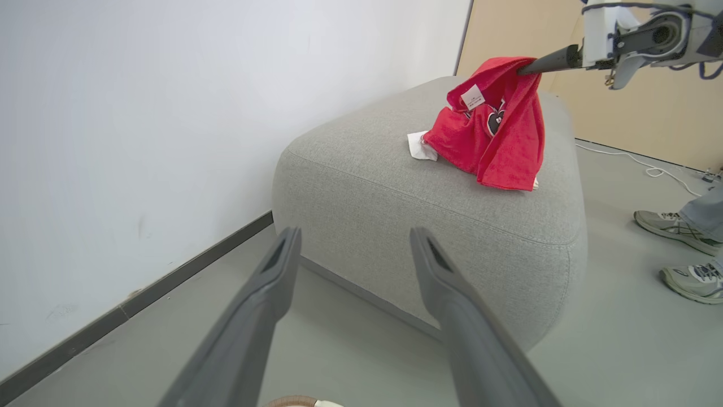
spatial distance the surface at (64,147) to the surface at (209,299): 0.411 metres
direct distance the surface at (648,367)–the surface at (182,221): 1.108 metres
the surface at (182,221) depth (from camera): 0.628 metres
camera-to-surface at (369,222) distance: 0.467 metres
